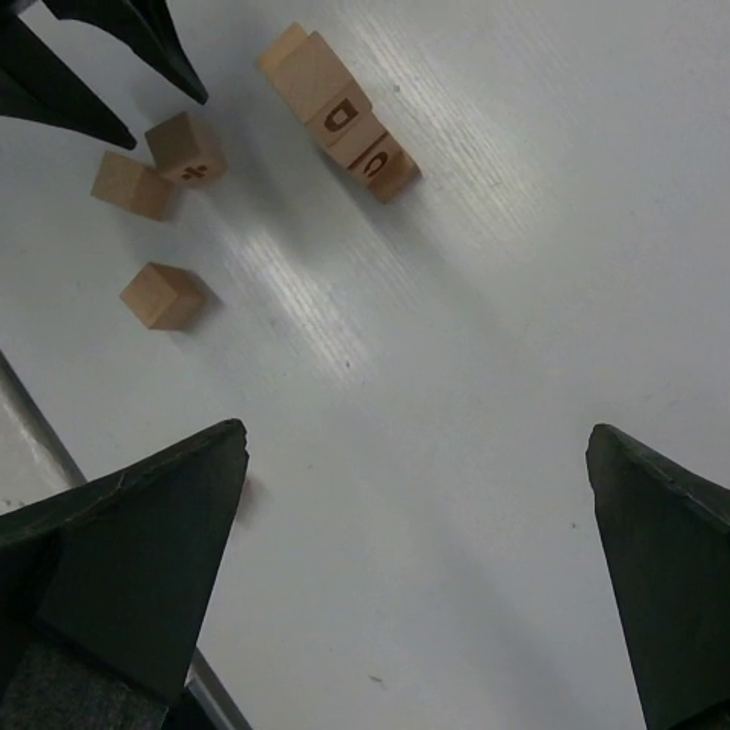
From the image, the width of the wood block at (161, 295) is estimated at 0.039 metres.
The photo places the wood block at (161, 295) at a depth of 0.354 metres.
